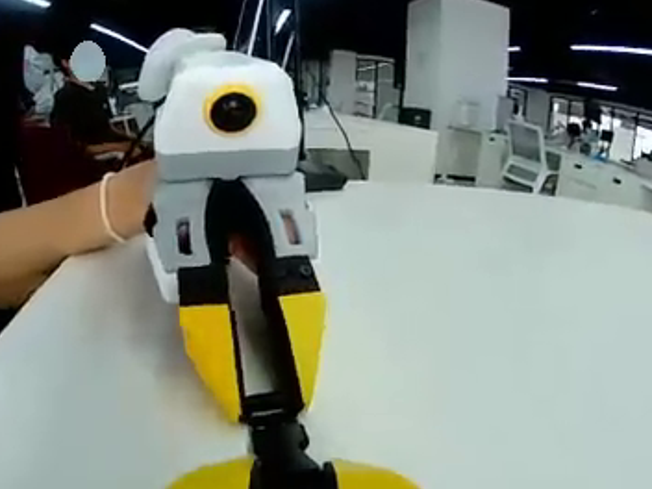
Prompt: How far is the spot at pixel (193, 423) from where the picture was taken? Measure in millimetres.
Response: Its depth is about 137 millimetres.

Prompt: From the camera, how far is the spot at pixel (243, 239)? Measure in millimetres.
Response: The camera is 210 millimetres from the spot at pixel (243, 239).

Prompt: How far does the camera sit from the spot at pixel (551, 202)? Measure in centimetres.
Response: I'd estimate 64.2 centimetres.

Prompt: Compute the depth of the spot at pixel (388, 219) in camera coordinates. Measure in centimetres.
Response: It's roughly 42.0 centimetres from the lens.

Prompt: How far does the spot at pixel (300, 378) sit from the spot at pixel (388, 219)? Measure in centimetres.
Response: I get 29.0 centimetres.

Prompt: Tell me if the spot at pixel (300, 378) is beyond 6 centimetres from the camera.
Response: yes

